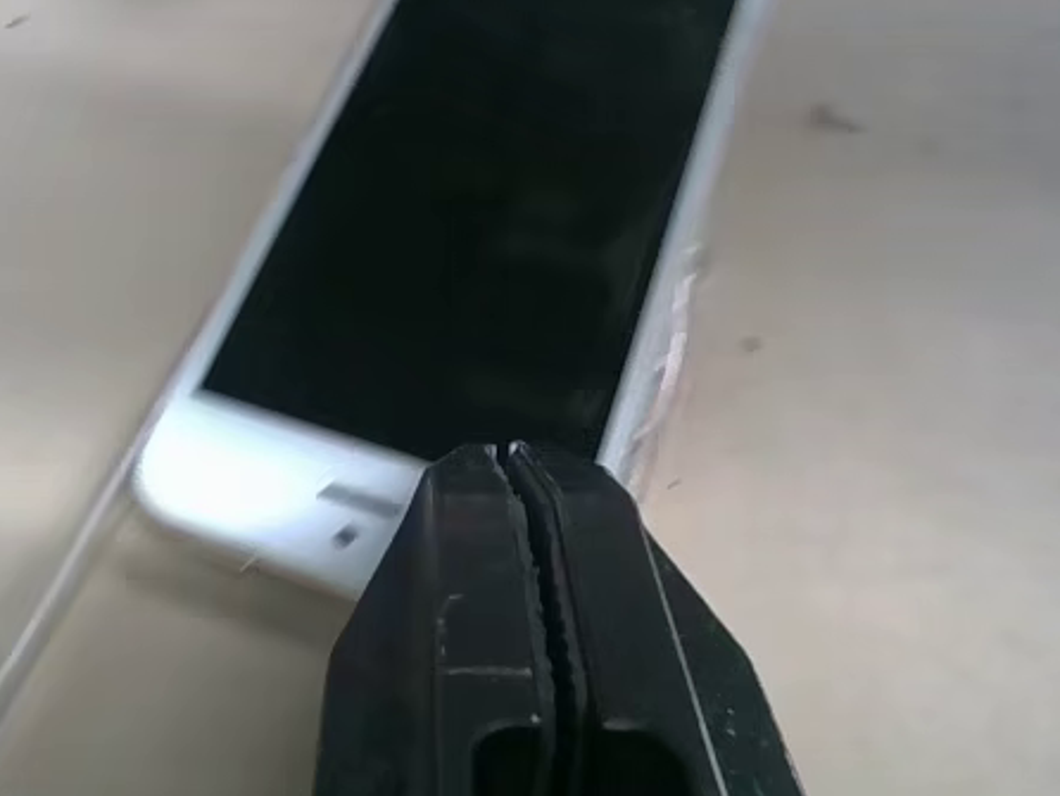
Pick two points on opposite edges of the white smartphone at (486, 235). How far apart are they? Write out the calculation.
Actual size ~ 5.8 cm
Edge pixels: (300, 148), (676, 325)
Apparent size = sqrt((676 - 300)**2 + (325 - 148)**2) = 416 px
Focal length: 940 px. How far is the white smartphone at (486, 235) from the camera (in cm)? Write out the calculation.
Depth = focal length * actual size / apparent size = 940 * 5.8 / 416 = 13.1 cm
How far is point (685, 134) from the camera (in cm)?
13.0
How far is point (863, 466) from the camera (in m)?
0.113
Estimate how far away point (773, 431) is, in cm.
11.5
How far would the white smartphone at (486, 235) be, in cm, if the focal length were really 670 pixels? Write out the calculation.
Depth = focal length * actual size / apparent size = 670 * 5.8 / 416 = 9.3 cm
